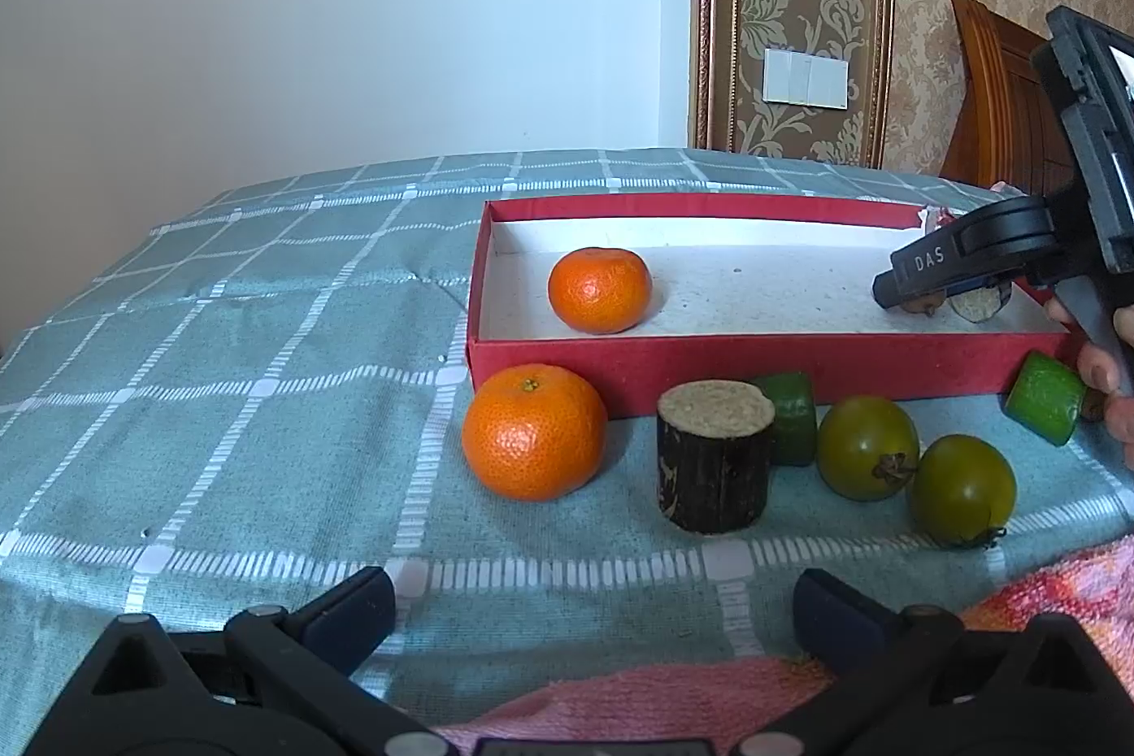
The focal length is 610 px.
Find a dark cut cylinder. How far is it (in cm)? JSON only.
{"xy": [713, 424], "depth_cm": 16.4}
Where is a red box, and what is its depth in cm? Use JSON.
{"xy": [762, 281], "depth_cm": 32.6}
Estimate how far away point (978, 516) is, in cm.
15.1
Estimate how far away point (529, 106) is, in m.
0.817
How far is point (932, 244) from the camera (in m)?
0.224
